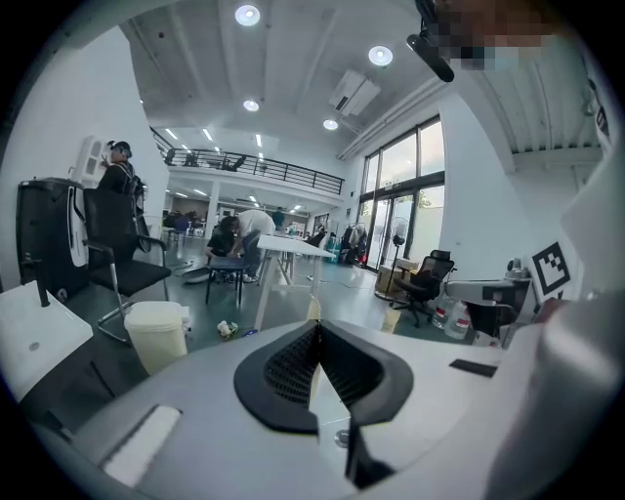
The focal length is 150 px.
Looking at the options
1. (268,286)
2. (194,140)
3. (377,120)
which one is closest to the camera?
(268,286)

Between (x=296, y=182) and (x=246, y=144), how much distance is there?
104.75 inches

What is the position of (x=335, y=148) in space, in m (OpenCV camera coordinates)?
(0.888, -4.307, 5.640)

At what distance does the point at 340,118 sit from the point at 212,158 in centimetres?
505.9

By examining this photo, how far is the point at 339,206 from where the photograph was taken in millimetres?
6128

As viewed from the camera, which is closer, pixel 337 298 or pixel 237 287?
pixel 237 287

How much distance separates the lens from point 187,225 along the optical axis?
3.25 metres

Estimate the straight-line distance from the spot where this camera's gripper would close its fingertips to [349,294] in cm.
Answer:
238.6

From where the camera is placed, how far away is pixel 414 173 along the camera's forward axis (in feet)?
10.28

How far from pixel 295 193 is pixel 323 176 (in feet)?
4.92

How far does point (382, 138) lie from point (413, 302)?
4.82 metres

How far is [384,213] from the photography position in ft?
13.44

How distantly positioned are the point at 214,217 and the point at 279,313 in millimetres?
4983

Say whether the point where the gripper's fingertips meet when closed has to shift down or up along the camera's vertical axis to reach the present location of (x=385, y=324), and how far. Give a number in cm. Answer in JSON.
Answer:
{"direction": "down", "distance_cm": 18.9}

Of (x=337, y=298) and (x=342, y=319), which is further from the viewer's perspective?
(x=337, y=298)

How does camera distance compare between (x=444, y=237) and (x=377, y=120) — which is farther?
(x=377, y=120)

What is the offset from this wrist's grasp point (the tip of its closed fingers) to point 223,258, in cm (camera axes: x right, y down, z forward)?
(-103.1, 5.6, 138.3)

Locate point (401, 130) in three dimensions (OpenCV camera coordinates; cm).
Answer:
(255.5, -348.0, 327.1)

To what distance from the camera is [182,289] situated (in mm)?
1332

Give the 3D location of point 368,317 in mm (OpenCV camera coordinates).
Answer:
(651, 843, 1635)

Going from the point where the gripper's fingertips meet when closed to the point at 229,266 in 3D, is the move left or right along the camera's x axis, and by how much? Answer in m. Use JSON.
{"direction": "left", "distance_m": 0.848}

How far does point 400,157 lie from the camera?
3.59m

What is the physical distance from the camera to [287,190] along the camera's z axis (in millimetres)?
5423

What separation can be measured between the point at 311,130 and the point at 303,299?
6.23 meters

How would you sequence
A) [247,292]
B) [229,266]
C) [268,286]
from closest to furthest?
1. [268,286]
2. [229,266]
3. [247,292]

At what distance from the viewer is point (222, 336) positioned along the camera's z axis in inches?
35.74

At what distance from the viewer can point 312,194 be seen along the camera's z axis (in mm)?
5699
